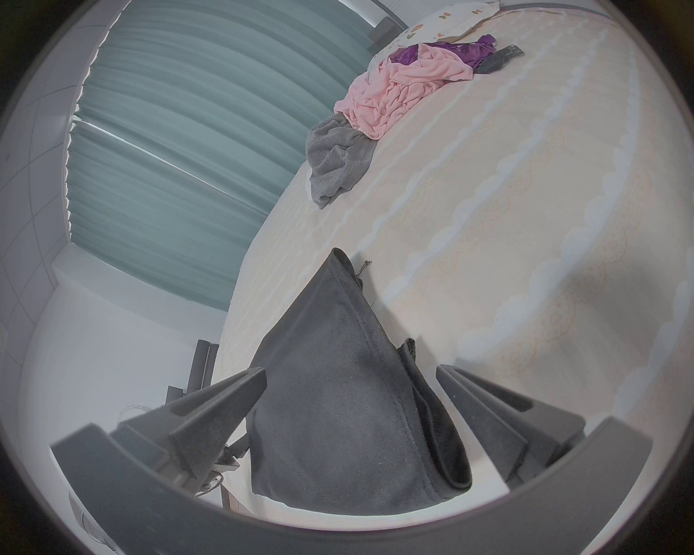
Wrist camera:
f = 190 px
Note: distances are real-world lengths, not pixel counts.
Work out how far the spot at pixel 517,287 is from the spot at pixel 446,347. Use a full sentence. The segment joining the spot at pixel 517,287 and the spot at pixel 446,347 has a length of 5.5 cm.
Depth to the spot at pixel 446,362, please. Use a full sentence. From the viewpoint of this photo, the spot at pixel 446,362 is 10.1 cm away.
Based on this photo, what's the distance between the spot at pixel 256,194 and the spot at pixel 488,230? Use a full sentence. The spot at pixel 256,194 and the spot at pixel 488,230 sit about 168.8 cm from each other.
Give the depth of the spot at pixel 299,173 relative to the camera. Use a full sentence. The estimated depth of the spot at pixel 299,173 from the camera is 97.4 cm.
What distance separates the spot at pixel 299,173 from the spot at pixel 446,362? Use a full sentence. Going straight from the spot at pixel 299,173 to the spot at pixel 446,362 covers 113.9 cm.
